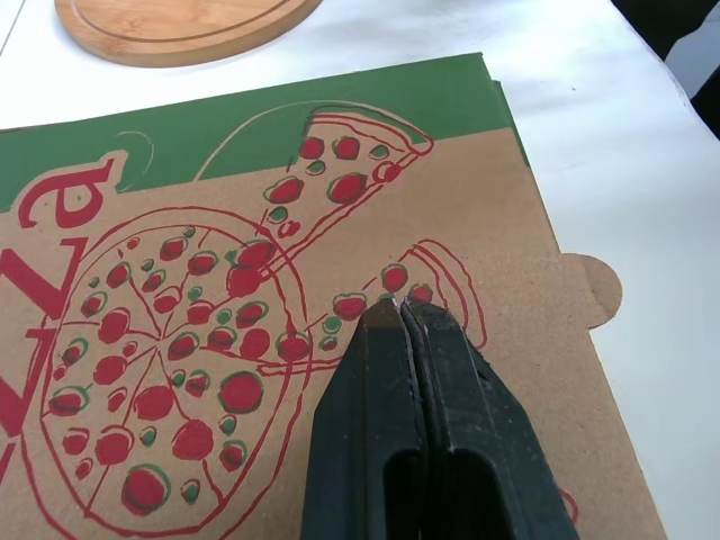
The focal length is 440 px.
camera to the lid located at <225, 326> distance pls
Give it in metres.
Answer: about 0.113 metres
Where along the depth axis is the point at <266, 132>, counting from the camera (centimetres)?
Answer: about 14.2 centimetres
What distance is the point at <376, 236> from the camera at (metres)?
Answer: about 0.118 metres
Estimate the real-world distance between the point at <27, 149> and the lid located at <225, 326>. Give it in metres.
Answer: about 0.119 metres
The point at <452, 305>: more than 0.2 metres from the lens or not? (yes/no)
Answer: no
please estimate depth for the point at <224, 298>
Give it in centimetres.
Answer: about 11.5 centimetres
